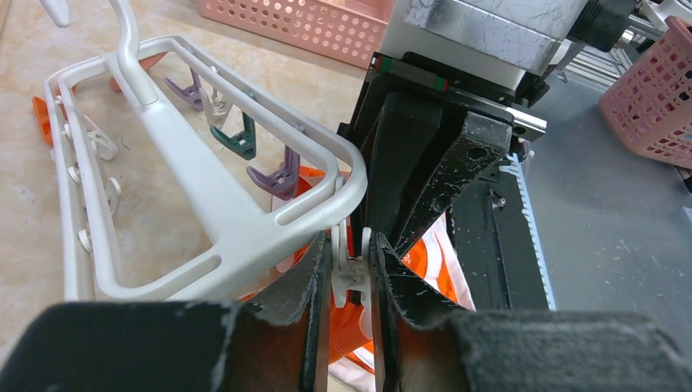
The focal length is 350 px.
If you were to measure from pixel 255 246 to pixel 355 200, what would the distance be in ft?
0.152

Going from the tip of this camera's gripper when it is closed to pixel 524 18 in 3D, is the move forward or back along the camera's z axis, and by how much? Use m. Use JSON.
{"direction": "back", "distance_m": 0.058}

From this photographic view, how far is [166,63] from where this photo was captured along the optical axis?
1.385 ft

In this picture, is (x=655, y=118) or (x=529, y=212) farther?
(x=655, y=118)

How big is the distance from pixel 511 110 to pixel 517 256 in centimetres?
32.8

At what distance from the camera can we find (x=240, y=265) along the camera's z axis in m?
0.132

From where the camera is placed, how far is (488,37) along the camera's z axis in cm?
9.6

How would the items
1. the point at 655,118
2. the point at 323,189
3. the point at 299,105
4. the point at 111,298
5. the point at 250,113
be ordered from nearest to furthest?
the point at 111,298 < the point at 323,189 < the point at 250,113 < the point at 299,105 < the point at 655,118

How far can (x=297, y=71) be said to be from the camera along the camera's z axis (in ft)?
1.617

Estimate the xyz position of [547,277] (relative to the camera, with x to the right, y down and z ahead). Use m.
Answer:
(0.237, 0.099, 0.425)

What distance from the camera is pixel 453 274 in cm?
38.5

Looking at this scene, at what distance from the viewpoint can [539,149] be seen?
1.872 ft

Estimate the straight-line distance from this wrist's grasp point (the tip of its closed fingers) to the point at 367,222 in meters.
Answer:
0.029

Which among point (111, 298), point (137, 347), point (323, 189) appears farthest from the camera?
point (323, 189)

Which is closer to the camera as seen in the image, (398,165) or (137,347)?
(137,347)

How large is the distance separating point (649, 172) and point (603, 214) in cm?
20.6

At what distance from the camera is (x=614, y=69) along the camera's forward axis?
84.2 centimetres

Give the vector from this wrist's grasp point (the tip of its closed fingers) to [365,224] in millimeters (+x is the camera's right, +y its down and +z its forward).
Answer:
(7, -5, 28)

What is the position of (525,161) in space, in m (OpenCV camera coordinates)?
(0.269, -0.053, 0.542)

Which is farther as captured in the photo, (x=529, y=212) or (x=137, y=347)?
(x=529, y=212)

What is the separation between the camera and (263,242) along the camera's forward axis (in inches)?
5.38

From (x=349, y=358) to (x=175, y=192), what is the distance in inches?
8.86

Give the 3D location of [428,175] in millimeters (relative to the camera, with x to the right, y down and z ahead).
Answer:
(35, -9, 159)

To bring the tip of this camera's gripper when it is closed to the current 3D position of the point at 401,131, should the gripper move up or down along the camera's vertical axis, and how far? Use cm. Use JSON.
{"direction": "up", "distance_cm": 4.5}

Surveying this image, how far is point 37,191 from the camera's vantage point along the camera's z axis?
301 millimetres

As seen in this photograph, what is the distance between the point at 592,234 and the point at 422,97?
485 mm

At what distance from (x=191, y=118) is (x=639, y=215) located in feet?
2.196
